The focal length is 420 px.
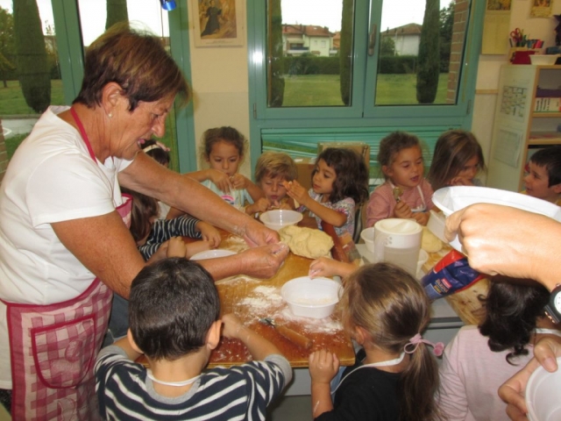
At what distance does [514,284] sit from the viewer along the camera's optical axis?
1237 mm

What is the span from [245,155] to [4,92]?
2270mm

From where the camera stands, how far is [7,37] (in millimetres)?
3760

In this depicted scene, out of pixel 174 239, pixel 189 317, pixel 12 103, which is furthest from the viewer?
pixel 12 103

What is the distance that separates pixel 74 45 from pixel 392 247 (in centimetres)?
368

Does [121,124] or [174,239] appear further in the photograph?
[174,239]

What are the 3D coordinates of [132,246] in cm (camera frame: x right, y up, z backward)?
(-40, -10, -114)

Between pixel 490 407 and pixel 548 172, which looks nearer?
pixel 490 407

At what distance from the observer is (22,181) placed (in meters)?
1.10

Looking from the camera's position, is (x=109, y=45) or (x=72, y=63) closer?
(x=109, y=45)

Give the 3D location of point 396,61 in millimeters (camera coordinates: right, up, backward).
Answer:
(1145, 1465, -4121)

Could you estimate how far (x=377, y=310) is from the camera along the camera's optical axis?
1316mm

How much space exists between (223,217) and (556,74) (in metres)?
3.87

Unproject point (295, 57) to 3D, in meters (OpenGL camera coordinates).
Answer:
(0.15, 1.51, -4.12)

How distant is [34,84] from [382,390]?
163 inches

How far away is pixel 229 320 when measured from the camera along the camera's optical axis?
1.41 m

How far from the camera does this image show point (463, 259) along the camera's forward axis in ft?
5.06

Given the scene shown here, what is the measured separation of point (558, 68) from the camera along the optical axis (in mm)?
3777

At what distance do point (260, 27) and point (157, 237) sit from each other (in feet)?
7.96

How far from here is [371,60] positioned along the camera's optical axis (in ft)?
13.2

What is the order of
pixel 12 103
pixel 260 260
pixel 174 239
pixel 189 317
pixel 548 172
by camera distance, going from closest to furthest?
pixel 189 317 → pixel 260 260 → pixel 174 239 → pixel 548 172 → pixel 12 103

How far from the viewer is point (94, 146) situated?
1.25 metres

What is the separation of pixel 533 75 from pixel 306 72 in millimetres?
2011
